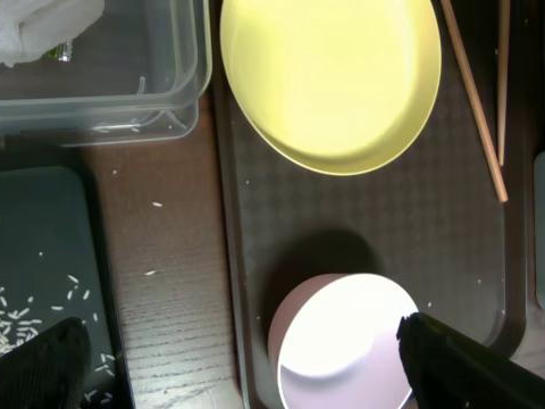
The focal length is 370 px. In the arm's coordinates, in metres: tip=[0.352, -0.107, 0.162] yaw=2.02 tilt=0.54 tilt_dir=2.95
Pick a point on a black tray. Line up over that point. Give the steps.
Black tray: at (42, 240)
Where the gripper would land: (156, 245)
Error right in the image ~ -0.072 m
Error up in the image ~ 0.006 m
Image right, in the arm's axes = (cos(yaw), sin(yaw)) = (cos(2.02), sin(2.02)) = (-0.434, 0.901)
Image up, in the arm's axes = (-sin(yaw), cos(yaw)) = (-0.901, -0.434)
Move = error right * image right + error up * image up = -0.072 * (-0.434, 0.901) + 0.006 * (-0.901, -0.434) = (0.026, -0.067) m
New position = tip + move = (0.352, -0.107) + (0.026, -0.067) = (0.378, -0.174) m
Length of the move = sqrt(0.026**2 + (-0.067)**2) = 0.072 m
Lined up already (within 0.02 m)? 0.072 >= 0.02, so no
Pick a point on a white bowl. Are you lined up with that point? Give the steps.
White bowl: at (333, 342)
Where the gripper would land: (156, 245)
Error right in the image ~ 0.133 m
Error up in the image ~ -0.079 m
Image right, in the arm's axes = (cos(yaw), sin(yaw)) = (cos(2.02), sin(2.02)) = (-0.434, 0.901)
Image up, in the arm's axes = (-sin(yaw), cos(yaw)) = (-0.901, -0.434)
Move = error right * image right + error up * image up = 0.133 * (-0.434, 0.901) + (-0.079) * (-0.901, -0.434) = (0.013, 0.154) m
New position = tip + move = (0.352, -0.107) + (0.013, 0.154) = (0.365, 0.047) m
Length of the move = sqrt(0.013**2 + 0.154**2) = 0.155 m
Lined up (within 0.02 m)? 0.155 >= 0.02, so no
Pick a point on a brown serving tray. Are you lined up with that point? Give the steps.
Brown serving tray: at (409, 222)
Where the gripper would land: (156, 245)
Error right in the image ~ 0.216 m
Error up in the image ~ 0.013 m
Image right, in the arm's axes = (cos(yaw), sin(yaw)) = (cos(2.02), sin(2.02)) = (-0.434, 0.901)
Image up, in the arm's axes = (-sin(yaw), cos(yaw)) = (-0.901, -0.434)
Move = error right * image right + error up * image up = 0.216 * (-0.434, 0.901) + 0.013 * (-0.901, -0.434) = (-0.105, 0.189) m
New position = tip + move = (0.352, -0.107) + (-0.105, 0.189) = (0.247, 0.082) m
Length of the move = sqrt((-0.105)**2 + 0.189**2) = 0.216 m
Lined up (within 0.02 m)? 0.216 >= 0.02, so no
